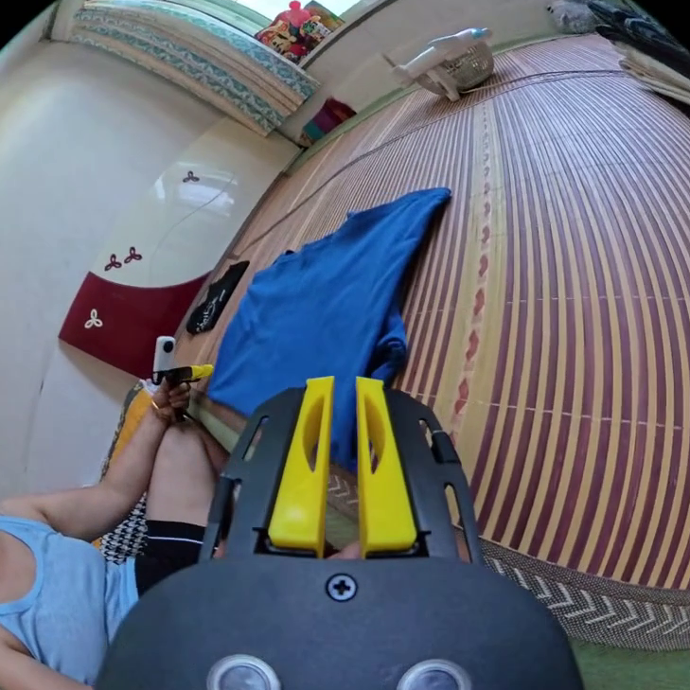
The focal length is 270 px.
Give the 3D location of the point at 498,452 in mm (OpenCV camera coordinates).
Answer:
(114, 76, 167)

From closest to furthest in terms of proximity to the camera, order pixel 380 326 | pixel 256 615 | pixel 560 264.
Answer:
1. pixel 256 615
2. pixel 560 264
3. pixel 380 326

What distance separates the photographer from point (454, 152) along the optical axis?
416 millimetres

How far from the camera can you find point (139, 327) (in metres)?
1.282

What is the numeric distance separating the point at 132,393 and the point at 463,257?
1475 mm

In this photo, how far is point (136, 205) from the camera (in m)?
1.307

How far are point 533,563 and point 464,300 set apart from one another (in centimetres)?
23.8

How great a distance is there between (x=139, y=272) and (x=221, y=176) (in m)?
0.931

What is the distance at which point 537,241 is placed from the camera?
0.219 metres

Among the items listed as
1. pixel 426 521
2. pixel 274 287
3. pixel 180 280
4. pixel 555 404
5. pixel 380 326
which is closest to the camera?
pixel 426 521

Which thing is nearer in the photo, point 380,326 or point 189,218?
point 380,326

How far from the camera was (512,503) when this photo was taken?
0.459 feet

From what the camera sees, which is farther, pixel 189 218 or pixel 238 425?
pixel 189 218

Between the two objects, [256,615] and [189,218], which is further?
[189,218]

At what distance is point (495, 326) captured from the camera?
0.719 feet

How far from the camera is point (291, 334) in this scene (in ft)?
1.654

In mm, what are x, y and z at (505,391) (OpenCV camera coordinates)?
(127, 33, 186)

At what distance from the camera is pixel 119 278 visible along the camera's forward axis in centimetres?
122.3

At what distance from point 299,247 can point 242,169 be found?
1641 mm

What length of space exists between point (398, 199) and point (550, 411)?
442 mm

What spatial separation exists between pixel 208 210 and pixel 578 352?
2022mm

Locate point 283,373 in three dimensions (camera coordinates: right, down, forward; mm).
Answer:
(-109, 49, 462)

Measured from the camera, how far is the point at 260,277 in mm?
780
